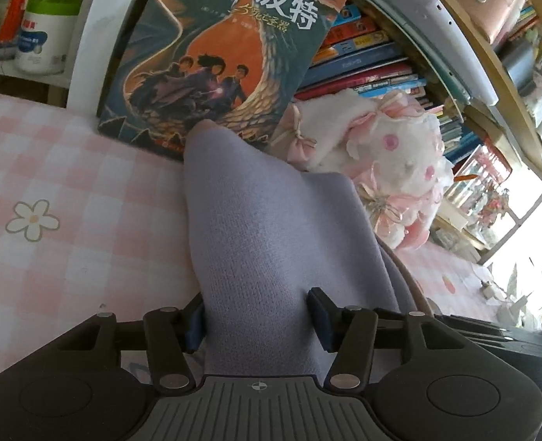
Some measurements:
I need to know which is nearer the camera, the lilac knit garment at pixel (x=259, y=237) or the picture-cover book at pixel (x=217, y=54). Answer in a sentence. Answer: Between the lilac knit garment at pixel (x=259, y=237) and the picture-cover book at pixel (x=217, y=54), the one that comes first in depth is the lilac knit garment.
How far off is the pink checked bed sheet at pixel (x=45, y=174) from whoever took this picture (m)? Answer in a sentence. Answer: The estimated depth of the pink checked bed sheet at pixel (x=45, y=174) from the camera is 0.171 m.
The point at (x=429, y=369) nearer to the lens than the point at (x=221, y=319)? Answer: yes
Depth reading at the point at (x=81, y=111) (m)? Answer in a sentence. Answer: From where the picture was taken, the point at (x=81, y=111) is about 0.235 m away.
Does the point at (x=232, y=189) sit beyond the 0.4 m mark from the camera? Answer: no
What's the depth to the point at (x=386, y=270) (m)? Answer in a sentence. Answer: Measured from the camera, the point at (x=386, y=270) is 0.205 m away.
Less than 0.1 m between the lens and the point at (x=266, y=25)? Answer: no
